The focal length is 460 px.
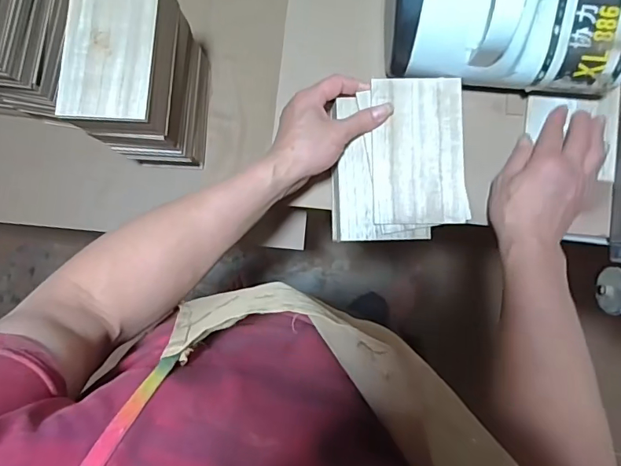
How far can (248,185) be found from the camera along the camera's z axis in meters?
0.438

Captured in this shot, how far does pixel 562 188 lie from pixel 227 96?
0.471 metres

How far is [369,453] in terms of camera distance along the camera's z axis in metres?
0.263

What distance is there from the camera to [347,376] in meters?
0.336

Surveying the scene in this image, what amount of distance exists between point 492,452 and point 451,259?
1104 millimetres

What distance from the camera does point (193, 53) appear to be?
60.6cm

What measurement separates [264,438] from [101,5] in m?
0.448

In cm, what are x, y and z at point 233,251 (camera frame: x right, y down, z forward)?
(-23.9, 5.4, 138.9)

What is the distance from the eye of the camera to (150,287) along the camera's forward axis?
0.390m

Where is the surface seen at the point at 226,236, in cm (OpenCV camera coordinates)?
(-8.2, 0.3, 43.5)

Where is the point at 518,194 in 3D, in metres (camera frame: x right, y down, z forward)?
(0.214, -0.042, 0.515)

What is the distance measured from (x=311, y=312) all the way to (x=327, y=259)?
1175 millimetres

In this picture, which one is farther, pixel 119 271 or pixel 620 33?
pixel 620 33

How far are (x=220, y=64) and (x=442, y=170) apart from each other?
0.402 m

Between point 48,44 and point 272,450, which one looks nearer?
point 272,450

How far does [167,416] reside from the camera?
219 mm

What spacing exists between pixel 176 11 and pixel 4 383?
17.29 inches

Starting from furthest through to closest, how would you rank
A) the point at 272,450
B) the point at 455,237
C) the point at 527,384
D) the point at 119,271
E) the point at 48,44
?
the point at 455,237
the point at 48,44
the point at 527,384
the point at 119,271
the point at 272,450

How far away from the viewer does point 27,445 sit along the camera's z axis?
182 millimetres

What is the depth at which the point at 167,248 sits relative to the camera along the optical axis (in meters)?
0.395

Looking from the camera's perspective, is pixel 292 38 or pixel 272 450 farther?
pixel 292 38

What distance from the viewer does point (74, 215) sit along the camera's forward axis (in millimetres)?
1549

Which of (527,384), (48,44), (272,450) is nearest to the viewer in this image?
(272,450)
